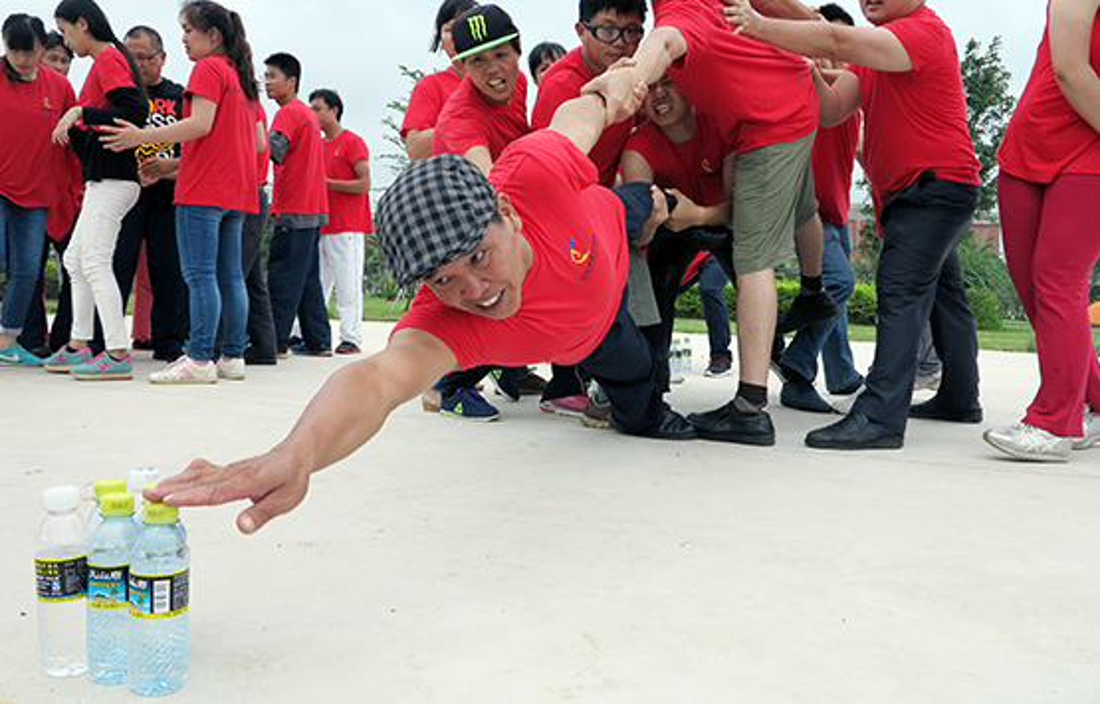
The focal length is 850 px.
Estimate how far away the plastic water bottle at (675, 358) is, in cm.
566.4
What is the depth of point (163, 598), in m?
1.433
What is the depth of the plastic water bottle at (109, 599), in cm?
146.1
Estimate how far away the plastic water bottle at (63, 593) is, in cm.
149.7
